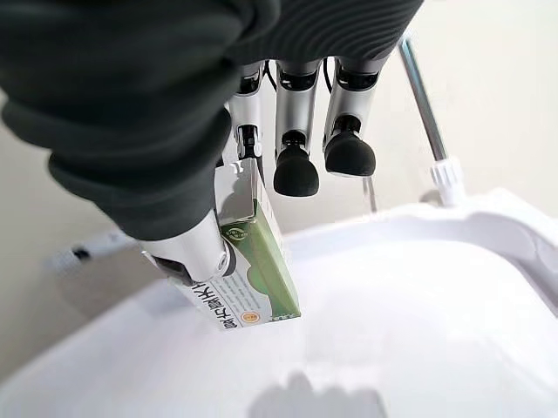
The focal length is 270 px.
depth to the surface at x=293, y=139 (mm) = 135
